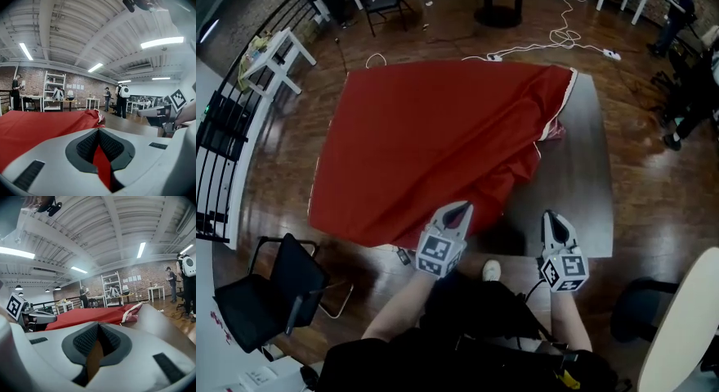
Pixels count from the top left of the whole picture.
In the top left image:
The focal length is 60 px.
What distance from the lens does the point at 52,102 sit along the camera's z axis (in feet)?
9.481

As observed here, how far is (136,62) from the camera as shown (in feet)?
8.278

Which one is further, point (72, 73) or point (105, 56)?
point (72, 73)

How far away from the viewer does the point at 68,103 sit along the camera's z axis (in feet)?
11.367

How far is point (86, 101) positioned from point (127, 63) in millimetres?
3619

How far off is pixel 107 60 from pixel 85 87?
229.6cm

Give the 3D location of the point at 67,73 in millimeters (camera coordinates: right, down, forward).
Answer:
(-1960, -1543, 3272)

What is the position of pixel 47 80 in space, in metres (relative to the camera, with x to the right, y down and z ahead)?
(-2.511, -0.885, 2.290)

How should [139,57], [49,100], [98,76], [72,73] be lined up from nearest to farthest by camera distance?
[139,57], [49,100], [72,73], [98,76]

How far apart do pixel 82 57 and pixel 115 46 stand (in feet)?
4.985

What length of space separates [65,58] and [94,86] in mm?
2808

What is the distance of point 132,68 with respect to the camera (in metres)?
2.850

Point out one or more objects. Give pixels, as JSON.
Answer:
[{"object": "red cloth", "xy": [23, 126]}]

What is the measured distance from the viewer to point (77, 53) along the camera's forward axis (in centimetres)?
236.3

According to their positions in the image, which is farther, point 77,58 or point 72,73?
point 72,73

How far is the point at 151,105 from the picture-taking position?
9.329 feet

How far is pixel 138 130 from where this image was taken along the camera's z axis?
1.091 feet

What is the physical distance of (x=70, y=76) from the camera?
11.146 feet
